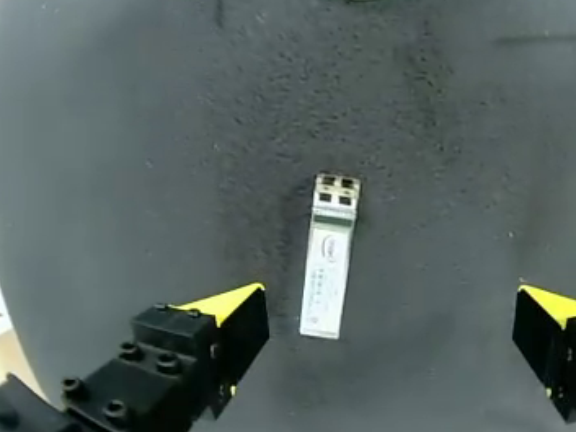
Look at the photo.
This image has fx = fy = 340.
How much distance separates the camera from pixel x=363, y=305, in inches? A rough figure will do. Around 5 inches
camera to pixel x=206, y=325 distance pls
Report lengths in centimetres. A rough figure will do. Around 8 centimetres
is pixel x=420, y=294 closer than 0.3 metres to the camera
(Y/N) Y
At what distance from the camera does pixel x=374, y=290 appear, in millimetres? Around 121 millimetres
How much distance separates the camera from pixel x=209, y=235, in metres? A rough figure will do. Around 0.13 metres
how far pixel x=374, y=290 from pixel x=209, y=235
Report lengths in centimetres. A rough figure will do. Around 6 centimetres
